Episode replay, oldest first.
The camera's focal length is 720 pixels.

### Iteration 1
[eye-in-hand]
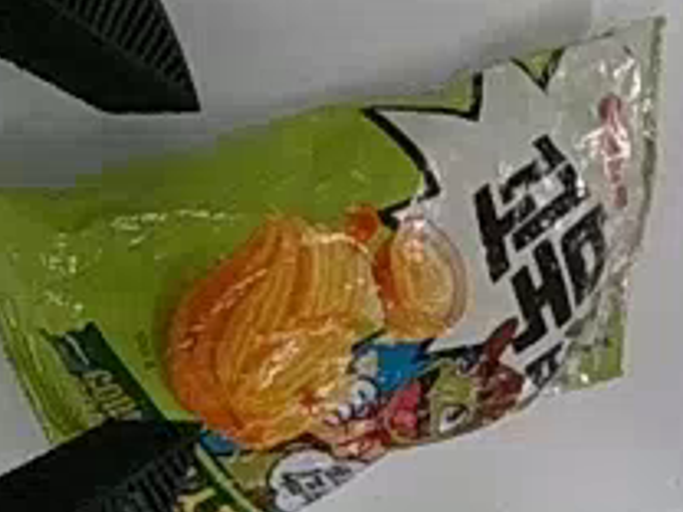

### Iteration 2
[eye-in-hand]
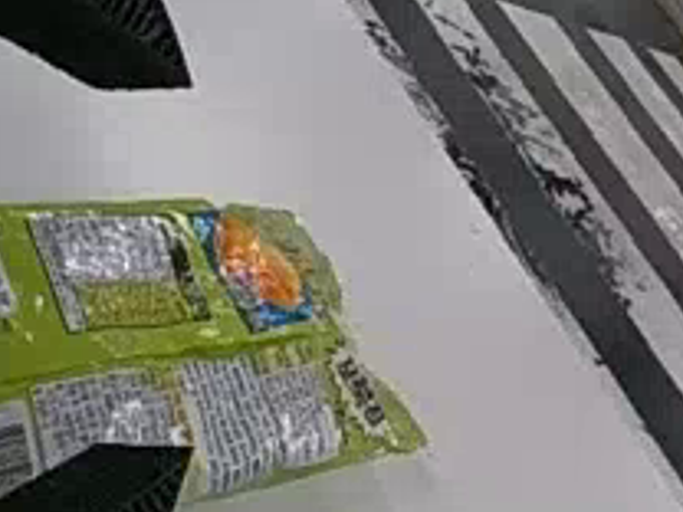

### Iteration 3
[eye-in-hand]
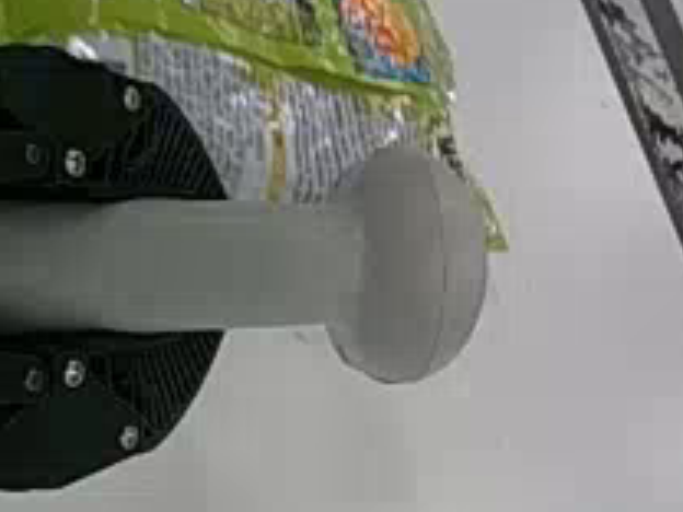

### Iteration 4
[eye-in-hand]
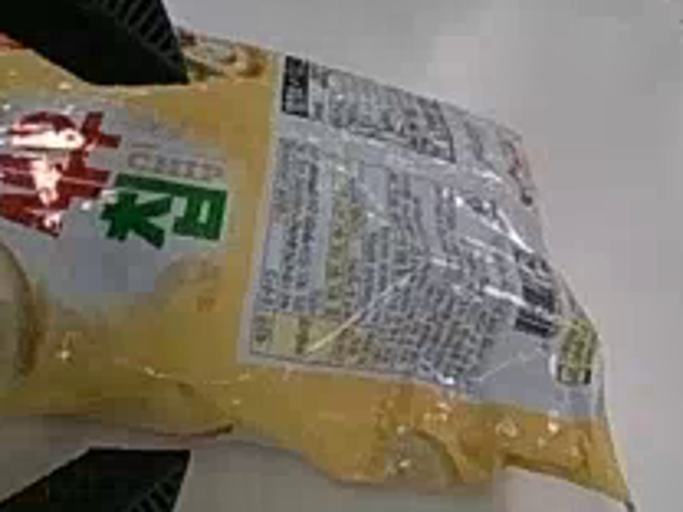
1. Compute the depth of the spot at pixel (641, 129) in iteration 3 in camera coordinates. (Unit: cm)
~232.4 cm.
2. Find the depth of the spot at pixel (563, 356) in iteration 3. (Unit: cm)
~41.0 cm.
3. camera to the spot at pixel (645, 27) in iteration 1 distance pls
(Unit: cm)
~28.0 cm.
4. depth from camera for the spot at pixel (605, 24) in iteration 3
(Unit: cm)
~245.6 cm.
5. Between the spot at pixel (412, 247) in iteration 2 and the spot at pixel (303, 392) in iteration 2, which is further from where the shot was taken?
The spot at pixel (412, 247) in iteration 2.
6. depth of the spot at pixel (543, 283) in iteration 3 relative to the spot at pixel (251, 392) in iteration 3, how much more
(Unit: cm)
~13.4 cm.
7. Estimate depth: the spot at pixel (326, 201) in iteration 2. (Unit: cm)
~50.6 cm.
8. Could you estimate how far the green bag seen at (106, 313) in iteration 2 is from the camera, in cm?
~30.8 cm.
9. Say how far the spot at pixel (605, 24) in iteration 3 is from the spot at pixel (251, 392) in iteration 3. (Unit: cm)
~253.7 cm.
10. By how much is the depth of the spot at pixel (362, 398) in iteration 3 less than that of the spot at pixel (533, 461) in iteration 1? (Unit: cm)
8.0 cm.
